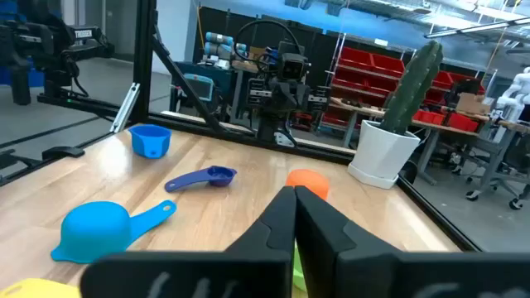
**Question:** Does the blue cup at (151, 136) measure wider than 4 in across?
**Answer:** no

